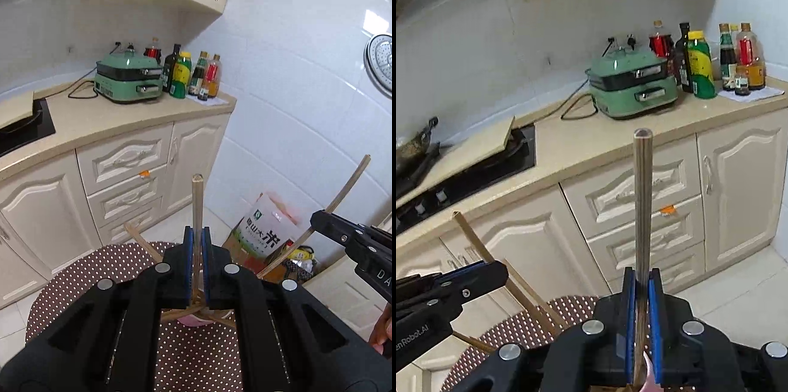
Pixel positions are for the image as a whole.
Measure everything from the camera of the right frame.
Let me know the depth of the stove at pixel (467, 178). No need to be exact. 81 centimetres.
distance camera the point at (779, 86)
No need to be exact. 70 centimetres.
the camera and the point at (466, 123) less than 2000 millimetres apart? Yep.
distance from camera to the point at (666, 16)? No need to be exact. 96 centimetres.
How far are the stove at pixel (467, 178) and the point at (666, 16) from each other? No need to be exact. 103 centimetres.
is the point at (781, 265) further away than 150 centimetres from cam Nope.
